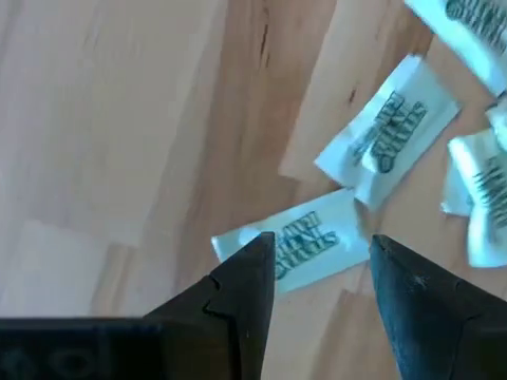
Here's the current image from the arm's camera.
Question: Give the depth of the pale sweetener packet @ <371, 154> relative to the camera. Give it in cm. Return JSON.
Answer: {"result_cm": 14.7}

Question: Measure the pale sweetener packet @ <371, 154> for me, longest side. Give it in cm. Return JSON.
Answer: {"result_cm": 6.0}

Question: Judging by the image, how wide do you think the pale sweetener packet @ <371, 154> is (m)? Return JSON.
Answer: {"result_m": 0.033}

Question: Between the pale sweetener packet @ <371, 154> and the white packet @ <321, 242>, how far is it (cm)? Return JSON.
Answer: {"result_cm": 4.3}

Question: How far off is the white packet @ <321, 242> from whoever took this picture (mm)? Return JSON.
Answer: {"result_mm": 148}

